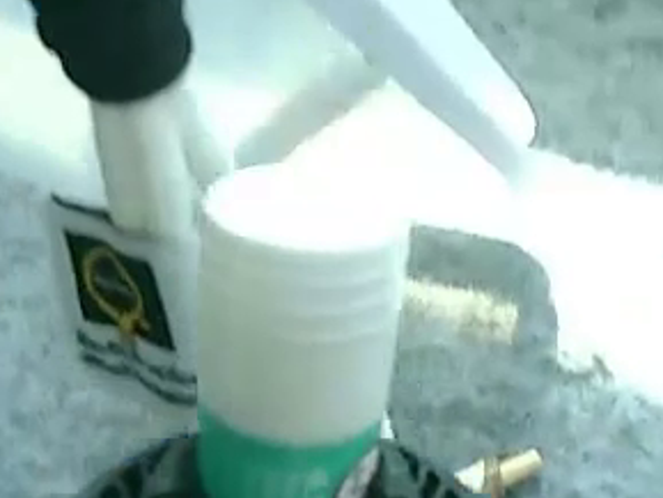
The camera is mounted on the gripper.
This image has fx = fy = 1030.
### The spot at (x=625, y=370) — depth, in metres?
about 0.286 metres

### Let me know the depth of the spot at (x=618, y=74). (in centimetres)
about 34.4 centimetres

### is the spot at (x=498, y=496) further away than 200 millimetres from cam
yep

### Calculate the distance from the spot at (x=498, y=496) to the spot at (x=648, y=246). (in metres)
about 0.092 metres

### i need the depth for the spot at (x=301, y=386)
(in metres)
about 0.107 metres

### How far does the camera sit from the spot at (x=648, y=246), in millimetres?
about 307 millimetres

